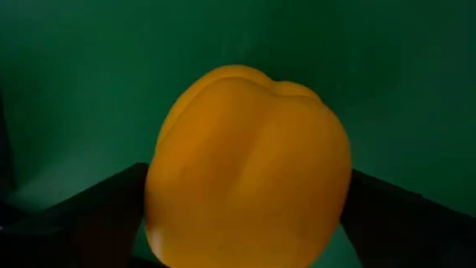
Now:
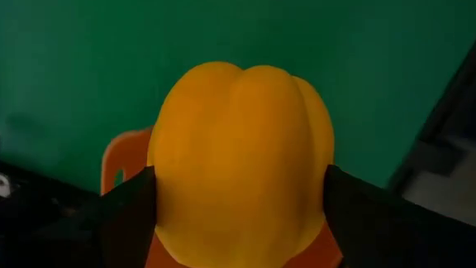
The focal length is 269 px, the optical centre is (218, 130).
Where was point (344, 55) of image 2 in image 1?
out of view
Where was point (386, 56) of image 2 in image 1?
out of view
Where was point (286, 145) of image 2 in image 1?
moved
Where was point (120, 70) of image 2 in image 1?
[397, 159]
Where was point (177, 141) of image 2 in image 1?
moved
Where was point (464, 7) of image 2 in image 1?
out of view
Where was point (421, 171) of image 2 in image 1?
out of view
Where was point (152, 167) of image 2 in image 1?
on the gripper
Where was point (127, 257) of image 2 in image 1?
on the gripper
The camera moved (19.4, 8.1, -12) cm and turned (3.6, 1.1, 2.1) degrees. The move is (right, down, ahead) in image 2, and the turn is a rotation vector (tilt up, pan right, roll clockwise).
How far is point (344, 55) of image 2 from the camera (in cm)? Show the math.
Match in image 1: out of view, so can't triangulate
Estimated depth: about 22.7 cm
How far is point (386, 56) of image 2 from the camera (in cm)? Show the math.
Match in image 1: out of view, so can't triangulate
Estimated depth: about 22.2 cm
